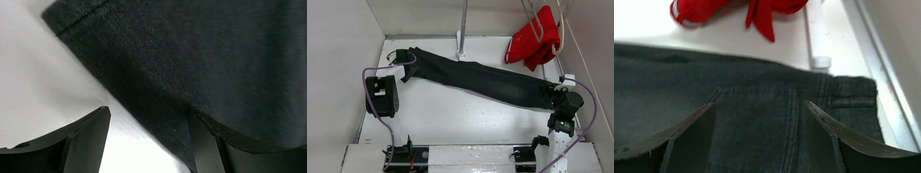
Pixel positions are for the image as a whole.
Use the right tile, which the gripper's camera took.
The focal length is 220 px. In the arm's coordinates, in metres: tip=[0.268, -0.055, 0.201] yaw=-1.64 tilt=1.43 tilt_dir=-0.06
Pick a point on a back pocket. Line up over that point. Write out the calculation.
Back pocket: at (755, 128)
Where the gripper would land: (772, 159)
Gap right in the picture ~ -0.022 m
Gap up in the picture ~ 0.039 m
Picture right, in the arm's axes = (cos(yaw), sin(yaw)) = (cos(-1.64), sin(-1.64)) = (-0.069, -0.998)
Picture up, in the arm's axes = (-sin(yaw), cos(yaw)) = (0.998, -0.069)
Move = gap right * picture right + gap up * picture up = -0.022 * (-0.069, -0.998) + 0.039 * (0.998, -0.069) = (0.040, 0.019) m
Goal = tip + move = (0.268, -0.055) + (0.040, 0.019) = (0.308, -0.036) m
Distance to move = sqrt(0.040**2 + 0.019**2) = 0.044 m
Lined up before the move (within 0.02 m)? 0.044 >= 0.02, so no
